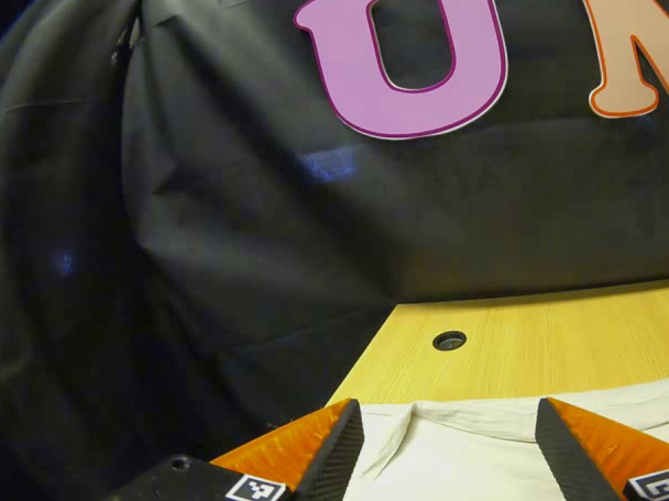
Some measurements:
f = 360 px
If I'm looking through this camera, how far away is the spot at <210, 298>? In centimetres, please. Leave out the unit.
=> 66.9
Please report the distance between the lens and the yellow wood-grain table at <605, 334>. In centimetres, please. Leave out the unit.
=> 34.7
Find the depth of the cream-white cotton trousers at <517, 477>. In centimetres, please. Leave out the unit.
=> 21.4
